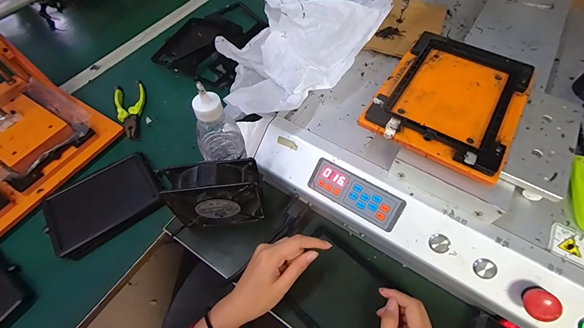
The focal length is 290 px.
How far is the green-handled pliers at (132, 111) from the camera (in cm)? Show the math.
Opposite edges: (120, 86), (130, 139)
Physical size across the line of sight ≈ 10.9 cm
Apparent size = √((130 - 120)² + (139 - 86)²) = 54 px
Depth = focal length × physical size / apparent size = 290 × 10.9 / 54 = 58.5 cm
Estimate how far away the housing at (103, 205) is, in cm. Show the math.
Opposite edges: (50, 236), (159, 178)
Physical size across the line of sight ≈ 20.5 cm
Apparent size = √((159 - 50)² + (236 - 178)²) = 123 px
Depth = focal length × physical size / apparent size = 290 × 20.5 / 123 = 48.3 cm
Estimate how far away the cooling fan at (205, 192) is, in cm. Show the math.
Opposite edges: (160, 196), (261, 188)
Physical size across the line of sight ≈ 14.3 cm
Apparent size = √((261 - 160)² + (196 - 188)²) = 101 px
Depth = focal length × physical size / apparent size = 290 × 14.3 / 101 = 41.1 cm
